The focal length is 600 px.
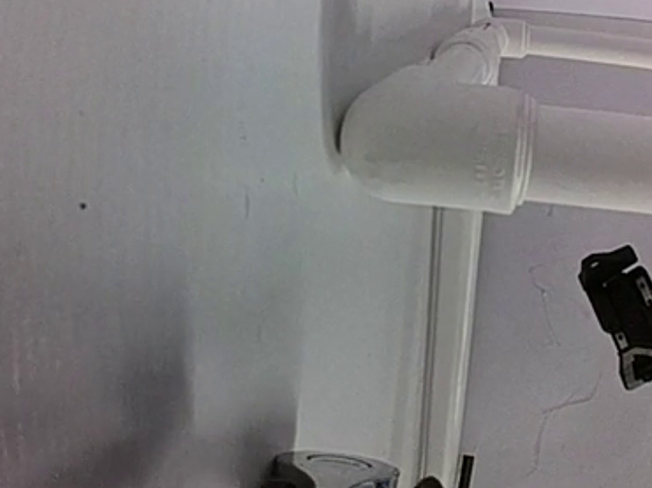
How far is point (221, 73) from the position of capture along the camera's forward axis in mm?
98

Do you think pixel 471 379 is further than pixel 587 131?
Yes

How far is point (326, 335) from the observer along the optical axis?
6.84 inches

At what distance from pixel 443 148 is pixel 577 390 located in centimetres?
88.5

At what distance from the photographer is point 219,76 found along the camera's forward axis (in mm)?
97

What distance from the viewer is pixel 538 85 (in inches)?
34.26

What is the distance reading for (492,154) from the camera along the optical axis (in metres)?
0.137

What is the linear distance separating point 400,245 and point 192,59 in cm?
19.1

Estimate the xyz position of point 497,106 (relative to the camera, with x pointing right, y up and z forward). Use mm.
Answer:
(41, 33, 138)

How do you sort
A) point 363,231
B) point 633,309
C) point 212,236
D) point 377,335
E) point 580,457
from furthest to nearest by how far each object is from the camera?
1. point 580,457
2. point 633,309
3. point 377,335
4. point 363,231
5. point 212,236

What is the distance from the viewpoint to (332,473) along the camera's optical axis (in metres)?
0.116

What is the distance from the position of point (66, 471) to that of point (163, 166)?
0.045 metres

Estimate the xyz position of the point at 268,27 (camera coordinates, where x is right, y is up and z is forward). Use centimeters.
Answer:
(-1.2, 4.2, 11.2)

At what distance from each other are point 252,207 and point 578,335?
89.1 cm

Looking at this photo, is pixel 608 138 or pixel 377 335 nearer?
pixel 608 138

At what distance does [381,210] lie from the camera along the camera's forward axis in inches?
8.95

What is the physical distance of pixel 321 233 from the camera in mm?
159

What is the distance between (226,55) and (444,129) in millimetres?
62

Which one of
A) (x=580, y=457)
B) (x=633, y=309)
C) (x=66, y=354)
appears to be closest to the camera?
(x=66, y=354)

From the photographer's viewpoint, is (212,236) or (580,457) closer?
(212,236)

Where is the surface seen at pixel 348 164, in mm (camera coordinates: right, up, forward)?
(6, 21, 156)

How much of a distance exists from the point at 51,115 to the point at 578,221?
91.5 cm

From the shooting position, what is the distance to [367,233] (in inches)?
8.17
